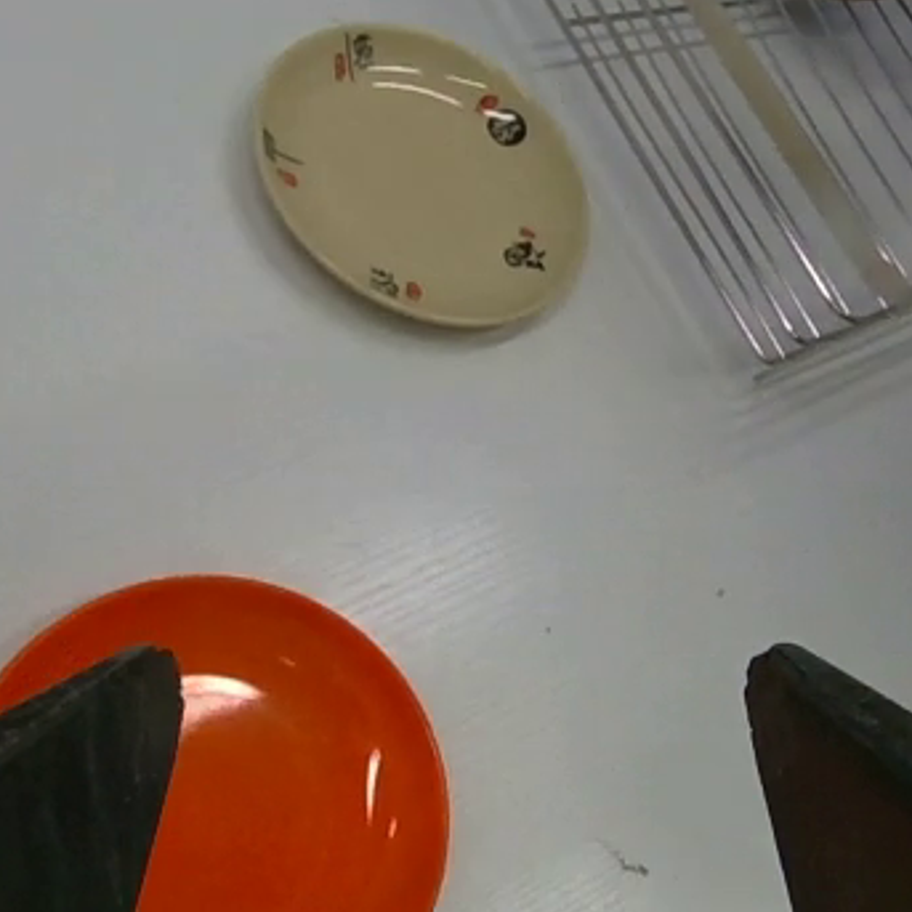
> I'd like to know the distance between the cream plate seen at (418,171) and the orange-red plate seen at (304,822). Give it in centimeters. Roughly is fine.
28
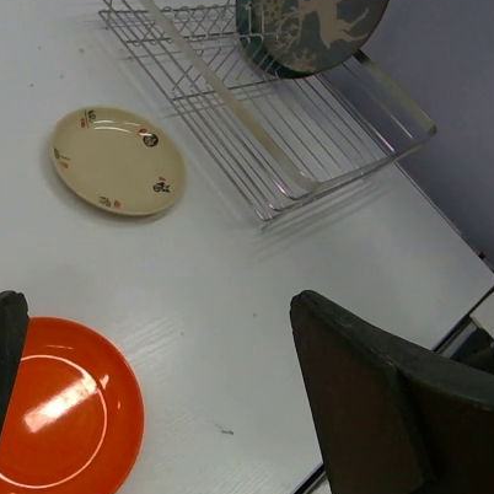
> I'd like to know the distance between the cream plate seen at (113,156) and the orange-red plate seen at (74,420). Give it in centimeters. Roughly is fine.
28
